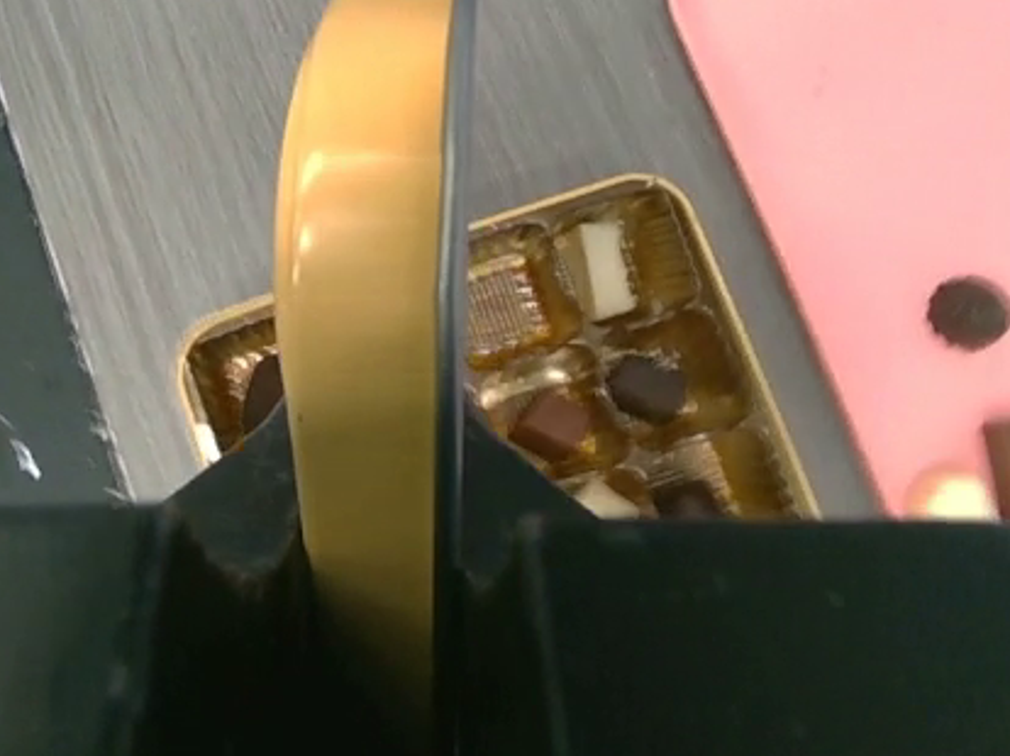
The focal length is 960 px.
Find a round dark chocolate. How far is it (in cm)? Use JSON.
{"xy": [967, 310], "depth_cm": 35.3}
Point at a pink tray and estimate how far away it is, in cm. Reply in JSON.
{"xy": [933, 37], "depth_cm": 38.5}
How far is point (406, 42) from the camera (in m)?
0.07
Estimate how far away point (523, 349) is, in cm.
35.0
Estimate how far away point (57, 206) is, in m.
0.38
